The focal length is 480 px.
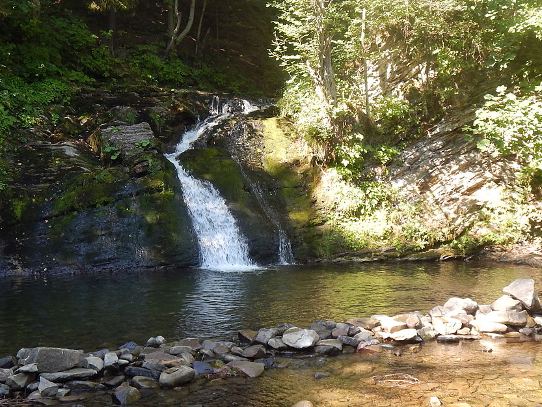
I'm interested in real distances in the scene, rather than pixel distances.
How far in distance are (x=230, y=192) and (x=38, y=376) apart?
31.9 ft

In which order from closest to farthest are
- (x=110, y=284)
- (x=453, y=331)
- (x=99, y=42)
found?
(x=453, y=331) → (x=110, y=284) → (x=99, y=42)

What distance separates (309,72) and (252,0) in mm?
12119

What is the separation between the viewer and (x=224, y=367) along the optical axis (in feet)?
17.7

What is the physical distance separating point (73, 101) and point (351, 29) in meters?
9.65

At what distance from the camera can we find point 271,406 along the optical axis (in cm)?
441

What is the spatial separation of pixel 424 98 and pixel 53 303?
38.7ft

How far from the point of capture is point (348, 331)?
6389 millimetres

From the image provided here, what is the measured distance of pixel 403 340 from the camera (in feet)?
20.3

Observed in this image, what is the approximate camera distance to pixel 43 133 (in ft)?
48.2

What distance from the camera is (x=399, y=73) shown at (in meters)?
15.6

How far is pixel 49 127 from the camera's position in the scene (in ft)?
49.3

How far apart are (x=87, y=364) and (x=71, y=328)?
2.15 m

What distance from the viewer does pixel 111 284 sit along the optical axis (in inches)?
411

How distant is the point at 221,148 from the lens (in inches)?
644

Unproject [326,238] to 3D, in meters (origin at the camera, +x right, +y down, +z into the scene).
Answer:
(1.58, 1.00, 13.65)

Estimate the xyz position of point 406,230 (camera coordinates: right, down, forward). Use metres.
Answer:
(3.75, 0.74, 13.35)

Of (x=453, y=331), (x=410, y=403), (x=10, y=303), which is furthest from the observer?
(x=10, y=303)

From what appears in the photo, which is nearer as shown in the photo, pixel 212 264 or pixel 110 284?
pixel 110 284

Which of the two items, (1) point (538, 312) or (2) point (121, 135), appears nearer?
(1) point (538, 312)

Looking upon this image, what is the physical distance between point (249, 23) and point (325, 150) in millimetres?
14291

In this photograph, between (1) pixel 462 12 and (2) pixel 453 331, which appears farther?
(1) pixel 462 12

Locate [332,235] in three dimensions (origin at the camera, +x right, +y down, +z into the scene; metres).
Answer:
(1.75, 0.91, 13.65)
